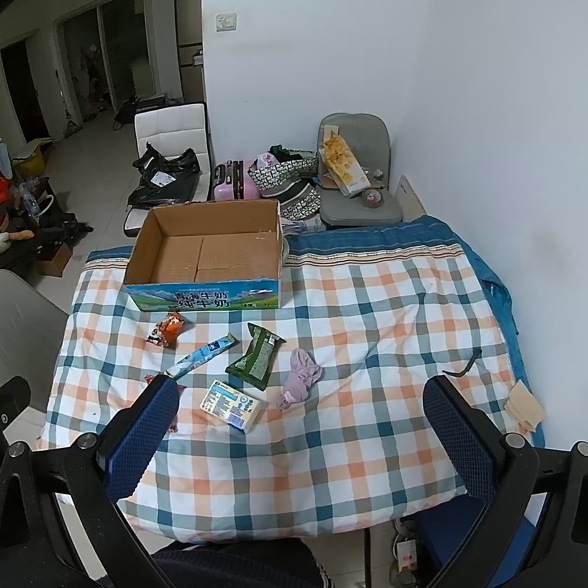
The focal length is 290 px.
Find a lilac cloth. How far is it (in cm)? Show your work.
Pixel: (299, 377)
Edge pixels: (287, 376), (315, 383)
Apparent size = sqrt((315 - 287)**2 + (383 - 376)**2) = 29 px
True size ~ 5.2 cm
Distance from the camera = focal length * true size / apparent size = 290 * 5.2 / 29 = 52.0 cm
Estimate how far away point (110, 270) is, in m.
0.656
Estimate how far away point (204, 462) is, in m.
0.426
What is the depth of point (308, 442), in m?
0.476
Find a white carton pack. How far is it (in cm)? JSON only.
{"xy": [231, 405], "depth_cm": 47.0}
